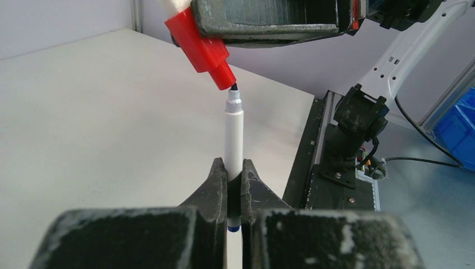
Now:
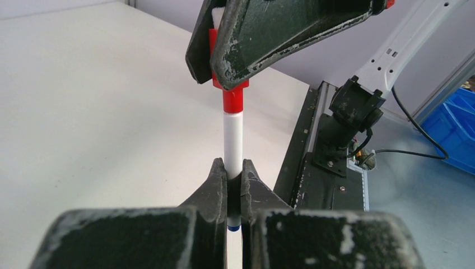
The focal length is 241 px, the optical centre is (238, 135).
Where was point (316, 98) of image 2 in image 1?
[322, 108]
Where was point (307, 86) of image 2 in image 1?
[312, 96]
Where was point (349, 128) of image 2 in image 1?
[354, 137]
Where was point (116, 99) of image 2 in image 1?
[126, 123]
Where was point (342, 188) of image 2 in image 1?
[351, 199]
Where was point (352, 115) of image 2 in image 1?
[356, 123]
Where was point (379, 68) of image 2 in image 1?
[382, 76]
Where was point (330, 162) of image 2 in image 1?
[338, 174]
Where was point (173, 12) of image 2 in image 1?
hidden
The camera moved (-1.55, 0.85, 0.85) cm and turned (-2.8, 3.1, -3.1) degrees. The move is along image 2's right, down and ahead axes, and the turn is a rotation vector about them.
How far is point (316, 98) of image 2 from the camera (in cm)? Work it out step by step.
In image 1: (322, 108)
Lens distortion: small
Corrected for the turn = (322, 108) rotated by (2.8, -3.1, 3.1) degrees = (310, 101)
Shift in x = 310 − 316 = -6 px, too small to triangulate
Estimated depth ≈ 70.4 cm
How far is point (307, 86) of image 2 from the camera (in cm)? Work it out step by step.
In image 1: (312, 96)
Lens distortion: small
Corrected for the turn = (312, 96) rotated by (2.8, -3.1, 3.1) degrees = (301, 88)
Shift in x = 301 − 307 = -6 px, too small to triangulate
Estimated depth ≈ 74.0 cm
